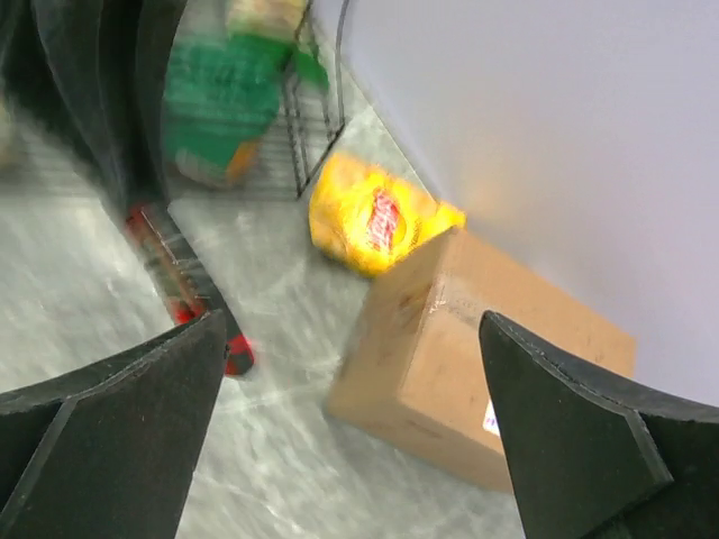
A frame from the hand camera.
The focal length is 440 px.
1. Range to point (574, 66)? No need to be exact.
Roughly 47 centimeters.
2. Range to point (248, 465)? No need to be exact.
Roughly 45 centimeters.
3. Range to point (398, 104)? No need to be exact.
Roughly 69 centimeters.
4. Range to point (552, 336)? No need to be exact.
Roughly 43 centimeters.
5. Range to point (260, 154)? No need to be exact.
Roughly 57 centimeters.
